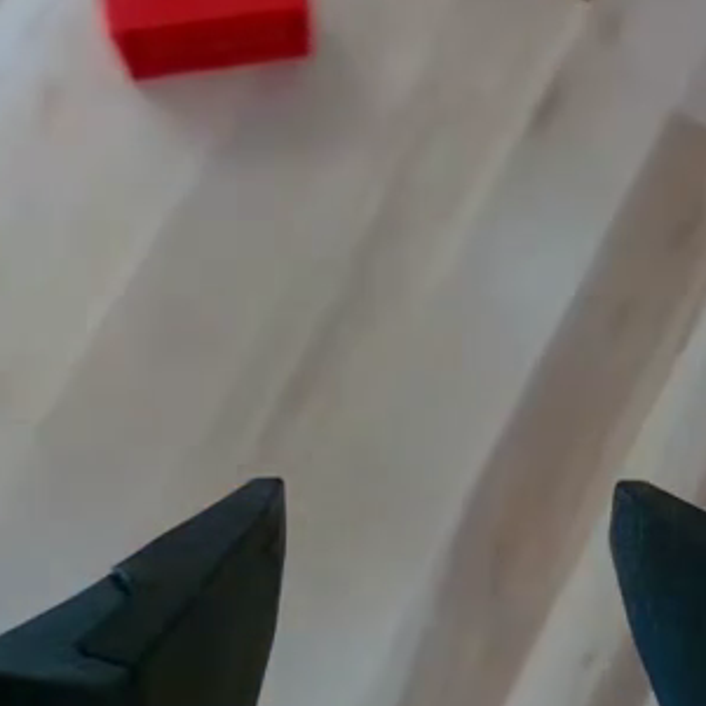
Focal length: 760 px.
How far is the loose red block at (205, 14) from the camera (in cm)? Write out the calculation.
True span ~ 6.2 cm
Opposite edges: (105, 27), (308, 1)
Apparent span = sqrt((308 - 105)**2 + (27 - 1)**2) = 205 px
Distance from the camera = focal length * true span / apparent span = 760 * 6.2 / 205 = 23.0 cm
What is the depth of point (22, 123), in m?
0.25
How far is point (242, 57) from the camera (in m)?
0.26
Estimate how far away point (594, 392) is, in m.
0.26
